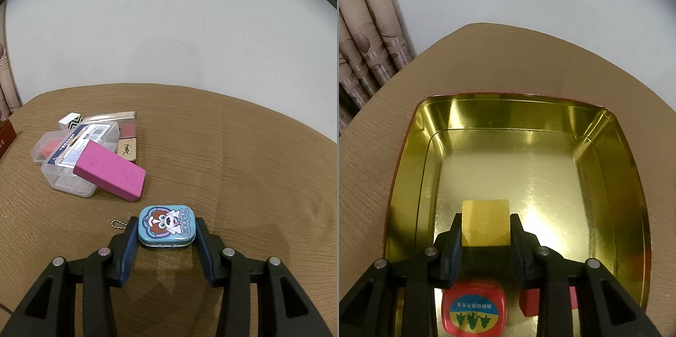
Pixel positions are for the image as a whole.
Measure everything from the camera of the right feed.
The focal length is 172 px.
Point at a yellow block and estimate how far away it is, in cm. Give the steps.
Location: (485, 223)
Edge pixels: (461, 223), (509, 222)
Apparent size = sqrt((509 - 461)**2 + (223 - 222)**2) = 48 px
Real size ~ 2.9 cm
Depth = focal length * real size / apparent size = 172 * 2.9 / 48 = 10.4 cm
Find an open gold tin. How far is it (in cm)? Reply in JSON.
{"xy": [515, 117], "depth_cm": 14.8}
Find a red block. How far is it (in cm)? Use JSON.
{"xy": [531, 302], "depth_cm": 9.1}
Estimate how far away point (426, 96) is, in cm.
19.2
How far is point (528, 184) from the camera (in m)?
0.145
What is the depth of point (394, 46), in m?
0.405
